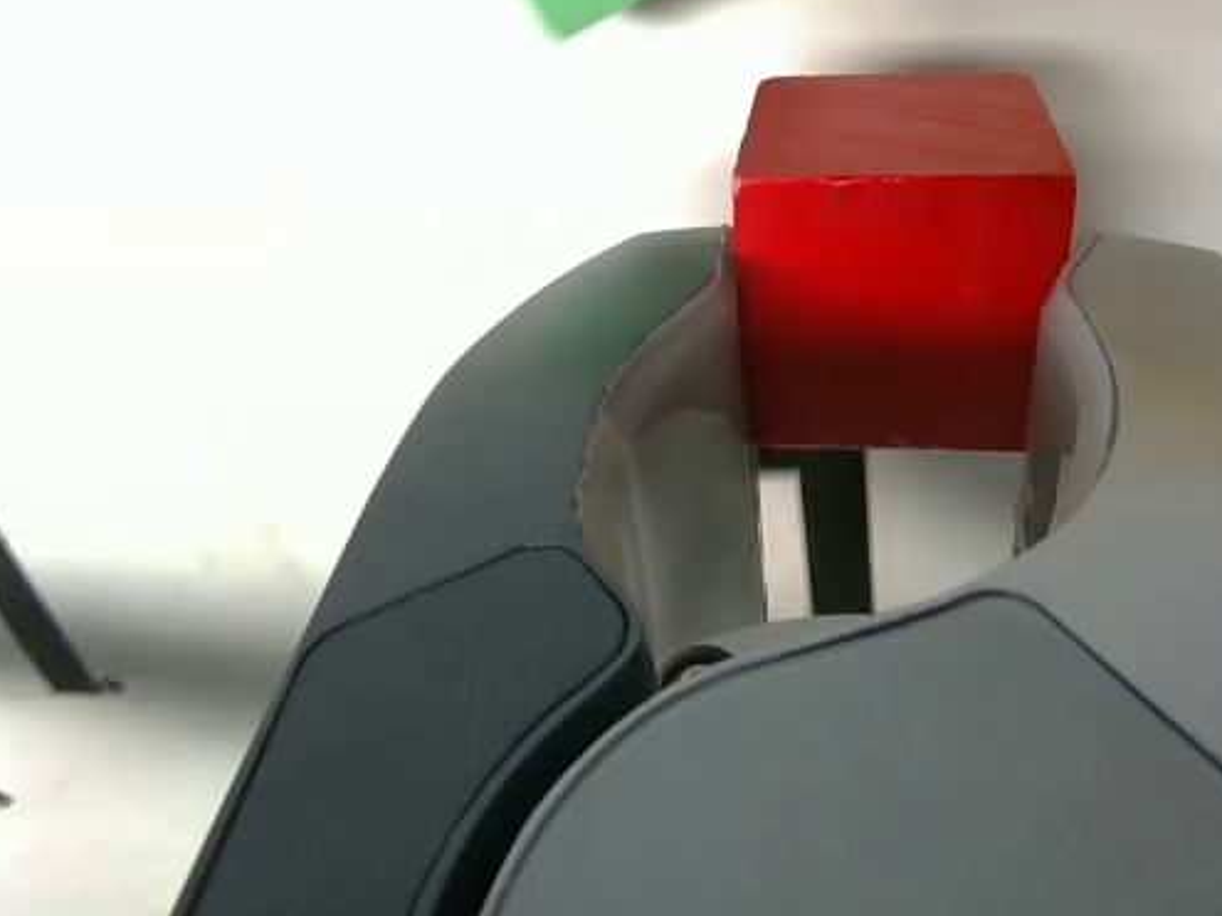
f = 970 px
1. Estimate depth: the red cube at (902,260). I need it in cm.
11.0 cm
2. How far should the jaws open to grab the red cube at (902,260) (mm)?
38 mm
